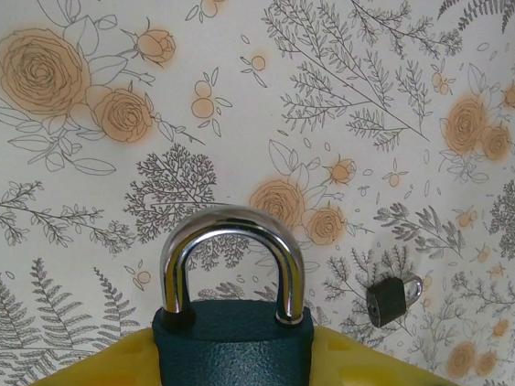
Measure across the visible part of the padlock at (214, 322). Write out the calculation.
Actual span ≈ 3.7 cm
Edge pixels: (153, 322), (311, 322)
Span in the image = 311 - 153 = 158 px
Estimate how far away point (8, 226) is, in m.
0.177
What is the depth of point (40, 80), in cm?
16.9
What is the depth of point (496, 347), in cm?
35.5
